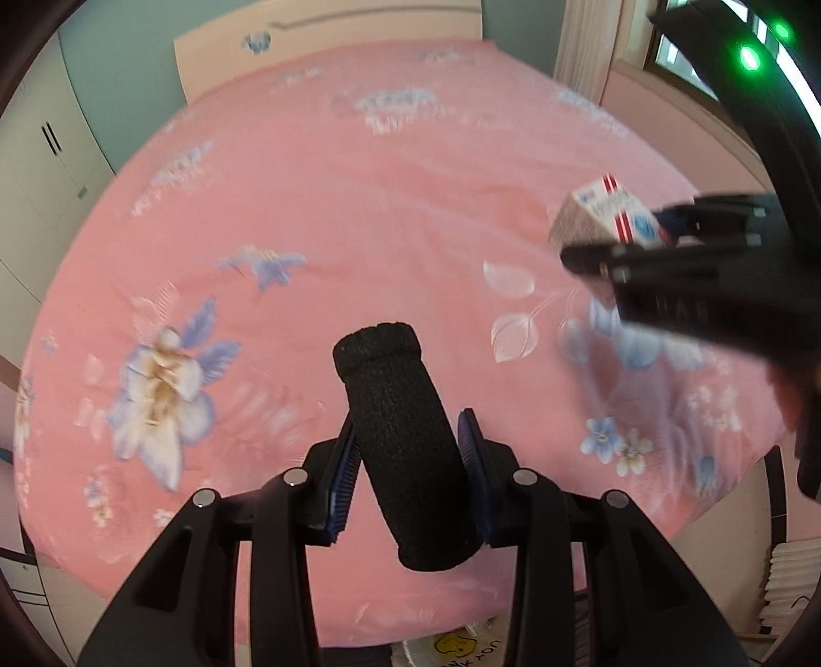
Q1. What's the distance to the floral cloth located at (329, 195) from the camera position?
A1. 16.4 inches.

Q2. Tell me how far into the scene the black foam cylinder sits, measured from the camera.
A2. 3.6 inches.

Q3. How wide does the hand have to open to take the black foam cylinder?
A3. 1.2 inches.

